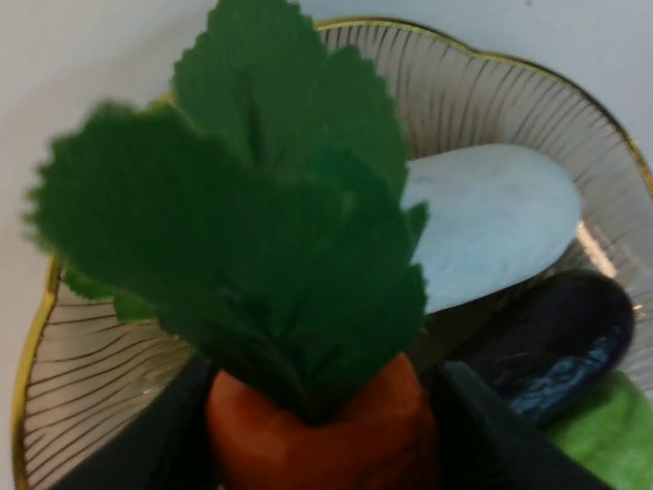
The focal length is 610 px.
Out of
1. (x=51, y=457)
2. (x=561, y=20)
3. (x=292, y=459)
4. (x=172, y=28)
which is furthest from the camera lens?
(x=561, y=20)

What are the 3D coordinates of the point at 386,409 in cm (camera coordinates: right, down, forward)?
(0.9, 2.4, 9.0)

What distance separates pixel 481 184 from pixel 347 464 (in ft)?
0.464

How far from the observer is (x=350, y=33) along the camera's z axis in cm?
22.0

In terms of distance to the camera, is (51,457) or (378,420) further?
(51,457)

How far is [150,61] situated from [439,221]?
0.404ft

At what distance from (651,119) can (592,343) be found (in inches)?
5.73

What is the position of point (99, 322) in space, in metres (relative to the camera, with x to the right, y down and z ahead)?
(-0.073, 0.025, 0.195)

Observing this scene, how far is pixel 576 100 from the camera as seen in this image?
24.3cm

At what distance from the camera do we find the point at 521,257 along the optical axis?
20.8cm

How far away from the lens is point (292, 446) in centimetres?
8.5

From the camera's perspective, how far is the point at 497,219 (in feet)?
0.667

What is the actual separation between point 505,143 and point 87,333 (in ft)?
0.574

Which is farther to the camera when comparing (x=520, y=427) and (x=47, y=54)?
(x=47, y=54)

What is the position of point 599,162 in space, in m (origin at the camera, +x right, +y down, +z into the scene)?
(0.112, -0.034, 0.255)

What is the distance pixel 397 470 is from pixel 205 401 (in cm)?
3.2

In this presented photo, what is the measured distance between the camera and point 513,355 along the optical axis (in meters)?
0.210

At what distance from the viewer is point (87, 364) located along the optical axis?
7.49 inches

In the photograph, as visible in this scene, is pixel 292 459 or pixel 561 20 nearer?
pixel 292 459

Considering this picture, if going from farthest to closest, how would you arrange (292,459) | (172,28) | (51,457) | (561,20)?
(561,20) → (172,28) → (51,457) → (292,459)

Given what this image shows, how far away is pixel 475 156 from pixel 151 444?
166 mm

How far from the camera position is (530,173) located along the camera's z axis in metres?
0.218

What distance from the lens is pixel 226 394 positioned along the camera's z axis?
0.310 ft
